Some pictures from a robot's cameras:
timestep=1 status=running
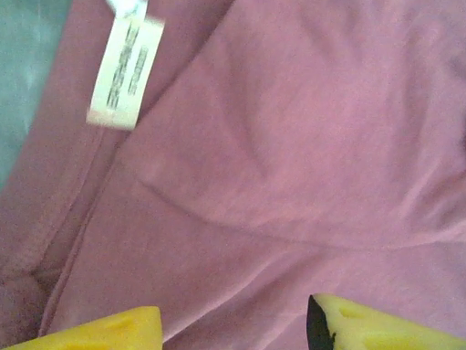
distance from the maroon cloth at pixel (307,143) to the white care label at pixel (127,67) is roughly 8.1 centimeters
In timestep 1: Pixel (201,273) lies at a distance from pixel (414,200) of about 11.8 centimeters.
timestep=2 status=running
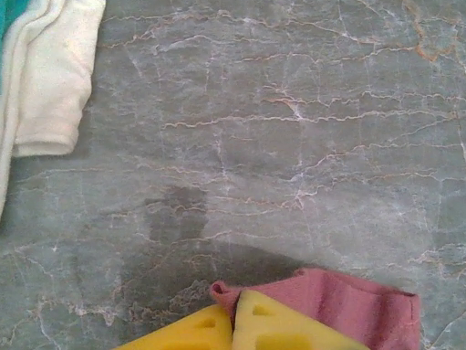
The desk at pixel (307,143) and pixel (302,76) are 3.5 centimeters apart.
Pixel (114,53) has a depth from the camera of 17.8 centimeters.
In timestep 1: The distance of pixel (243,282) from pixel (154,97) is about 8.4 centimeters.
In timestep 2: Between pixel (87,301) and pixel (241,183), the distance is 9.2 centimeters.
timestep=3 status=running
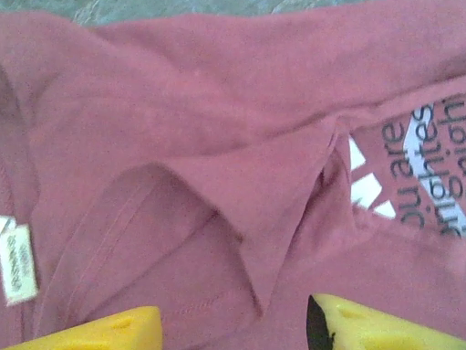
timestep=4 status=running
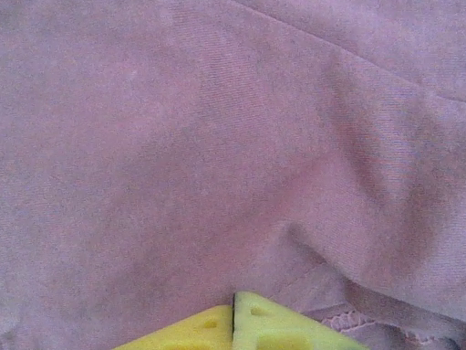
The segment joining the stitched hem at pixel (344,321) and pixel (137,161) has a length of 8.3 centimeters.
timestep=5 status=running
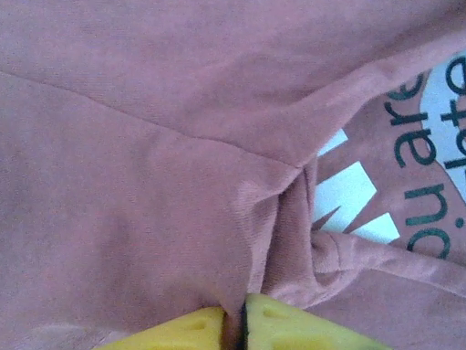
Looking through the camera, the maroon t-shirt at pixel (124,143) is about 10.3 centimeters away.
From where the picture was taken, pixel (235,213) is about 9.1 centimeters away.
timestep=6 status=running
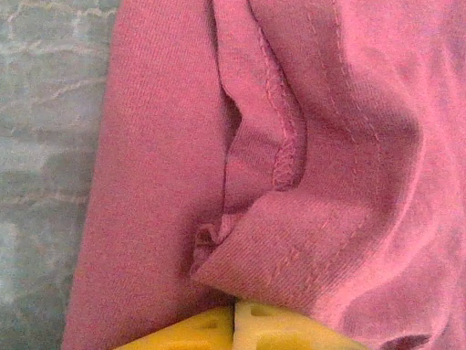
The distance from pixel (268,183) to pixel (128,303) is 4.5 centimeters.
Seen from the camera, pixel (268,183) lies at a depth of 9.4 centimeters.
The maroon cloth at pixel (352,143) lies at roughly 9.5 centimeters from the camera.
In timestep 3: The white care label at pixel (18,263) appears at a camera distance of 19.5 centimeters.
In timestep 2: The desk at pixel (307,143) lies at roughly 18.9 centimeters from the camera.
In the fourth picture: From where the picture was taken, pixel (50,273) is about 11.5 centimeters away.
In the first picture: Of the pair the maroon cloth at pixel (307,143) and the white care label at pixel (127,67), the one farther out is the maroon cloth.
